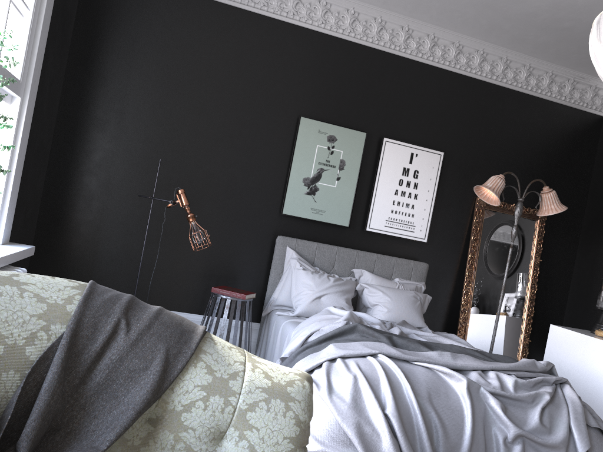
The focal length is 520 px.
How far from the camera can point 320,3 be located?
217 inches

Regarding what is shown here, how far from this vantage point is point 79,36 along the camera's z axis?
501 cm

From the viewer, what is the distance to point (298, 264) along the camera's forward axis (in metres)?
5.26

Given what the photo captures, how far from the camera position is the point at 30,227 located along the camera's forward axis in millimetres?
4797

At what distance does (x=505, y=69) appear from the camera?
614 centimetres

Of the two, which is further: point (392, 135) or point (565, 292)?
point (565, 292)

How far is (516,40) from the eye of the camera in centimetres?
577

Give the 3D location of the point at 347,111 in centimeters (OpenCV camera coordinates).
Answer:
(51, -137, 573)

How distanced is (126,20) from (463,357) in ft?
14.3

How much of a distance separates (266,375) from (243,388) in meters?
0.09

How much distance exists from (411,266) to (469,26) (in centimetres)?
268

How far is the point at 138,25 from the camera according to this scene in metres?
5.13

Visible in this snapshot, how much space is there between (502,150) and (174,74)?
152 inches

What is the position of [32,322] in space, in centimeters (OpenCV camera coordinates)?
(-63, 20, 123)

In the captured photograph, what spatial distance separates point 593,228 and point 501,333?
1.76 meters

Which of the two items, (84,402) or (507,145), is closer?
(84,402)

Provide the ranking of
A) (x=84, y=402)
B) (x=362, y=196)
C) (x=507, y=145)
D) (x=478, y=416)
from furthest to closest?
(x=507, y=145) > (x=362, y=196) > (x=478, y=416) > (x=84, y=402)

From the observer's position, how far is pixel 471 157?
20.1 ft

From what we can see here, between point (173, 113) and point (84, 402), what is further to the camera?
point (173, 113)

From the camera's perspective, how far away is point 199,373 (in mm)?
1455

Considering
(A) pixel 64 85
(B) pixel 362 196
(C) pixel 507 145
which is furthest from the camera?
(C) pixel 507 145

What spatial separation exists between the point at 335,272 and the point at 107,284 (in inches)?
92.0

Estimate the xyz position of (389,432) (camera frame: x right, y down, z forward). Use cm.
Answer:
(48, 107, 283)
